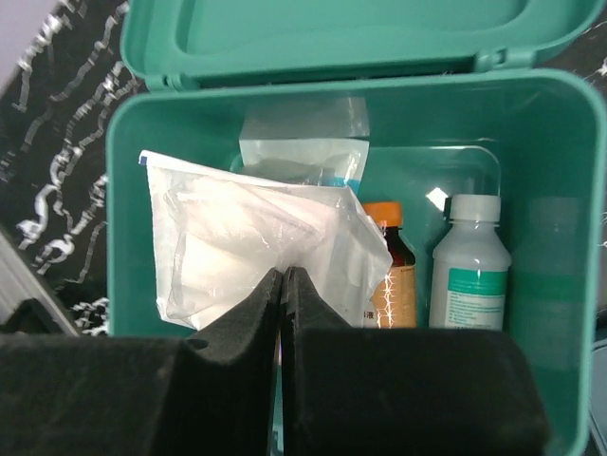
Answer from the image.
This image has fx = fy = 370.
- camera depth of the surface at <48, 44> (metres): 0.347
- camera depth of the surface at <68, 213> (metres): 0.353
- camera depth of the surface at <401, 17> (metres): 0.177
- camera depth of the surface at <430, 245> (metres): 0.261
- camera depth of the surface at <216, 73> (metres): 0.173
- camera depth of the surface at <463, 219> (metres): 0.226
